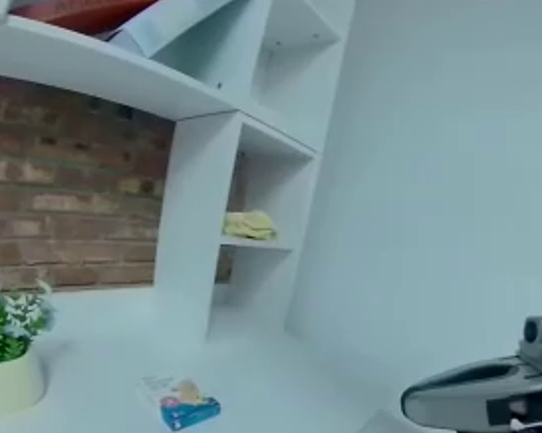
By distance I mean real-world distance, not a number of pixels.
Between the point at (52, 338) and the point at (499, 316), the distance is 112.8 cm.
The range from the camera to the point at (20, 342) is 33.6 cm.
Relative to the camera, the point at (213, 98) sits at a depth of 56.4 cm.
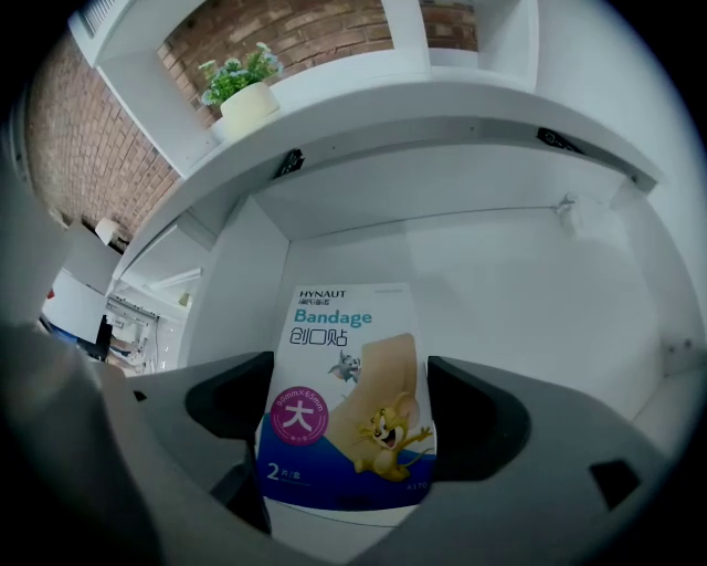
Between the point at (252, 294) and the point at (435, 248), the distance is 17.4 cm.
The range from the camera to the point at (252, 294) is 14.2 cm.
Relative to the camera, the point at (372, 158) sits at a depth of 11.6 cm.
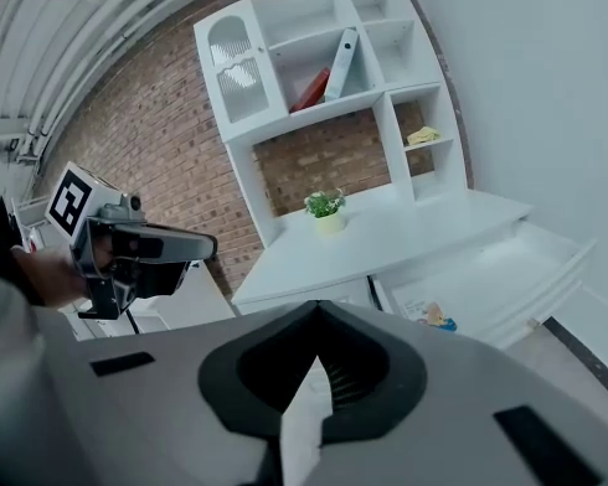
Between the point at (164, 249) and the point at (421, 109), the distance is 118.8 cm.
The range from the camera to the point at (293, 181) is 105.3 cm.
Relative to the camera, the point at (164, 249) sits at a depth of 16.6 cm.
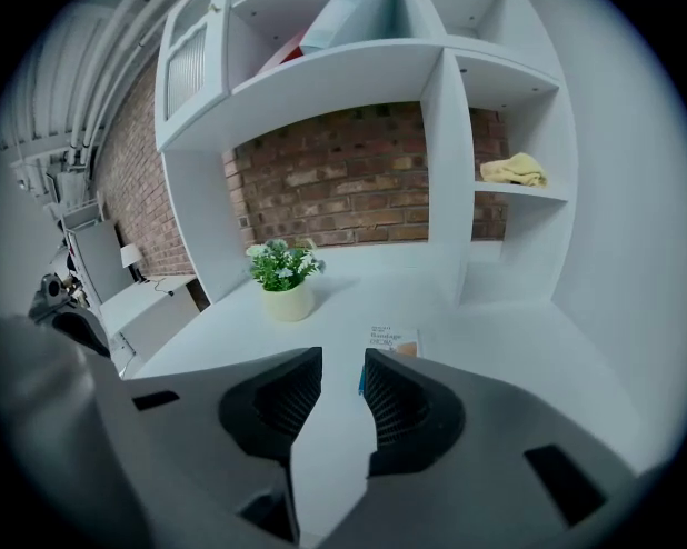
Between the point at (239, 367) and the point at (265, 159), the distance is 71.1 cm.
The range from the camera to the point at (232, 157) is 53.4 cm.
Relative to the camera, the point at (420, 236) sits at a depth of 56.1 cm.
